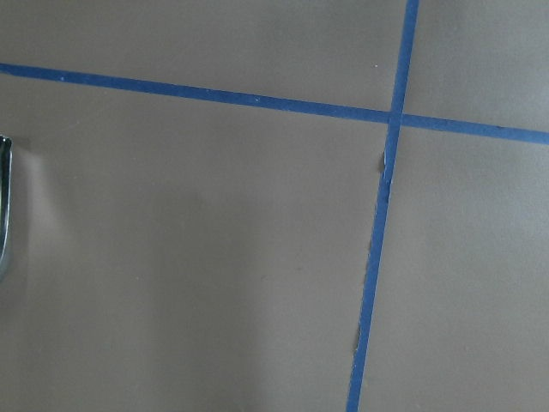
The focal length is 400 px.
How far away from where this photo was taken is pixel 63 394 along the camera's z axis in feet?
1.162

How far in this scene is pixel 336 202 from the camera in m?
0.341

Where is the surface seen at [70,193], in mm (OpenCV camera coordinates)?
(-179, -10, 347)

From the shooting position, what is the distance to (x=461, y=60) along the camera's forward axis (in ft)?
1.094

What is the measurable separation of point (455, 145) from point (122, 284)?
12.26 inches

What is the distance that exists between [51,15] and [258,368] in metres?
0.357

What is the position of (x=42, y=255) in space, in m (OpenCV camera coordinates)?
(-0.206, 0.045, 0.350)

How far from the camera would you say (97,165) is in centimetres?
34.6

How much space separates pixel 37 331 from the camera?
353 millimetres

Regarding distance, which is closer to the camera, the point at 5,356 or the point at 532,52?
the point at 532,52

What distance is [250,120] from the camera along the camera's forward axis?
341 mm

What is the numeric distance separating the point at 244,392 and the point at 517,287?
25.3 centimetres

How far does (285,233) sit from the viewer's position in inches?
13.51

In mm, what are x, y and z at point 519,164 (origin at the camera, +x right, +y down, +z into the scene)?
(207, -34, 336)

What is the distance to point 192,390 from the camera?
1.150 ft

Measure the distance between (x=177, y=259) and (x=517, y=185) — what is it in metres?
0.298

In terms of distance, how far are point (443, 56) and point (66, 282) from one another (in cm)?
38.0

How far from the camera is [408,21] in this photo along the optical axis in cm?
33.3

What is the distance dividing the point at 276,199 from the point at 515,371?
10.05 inches
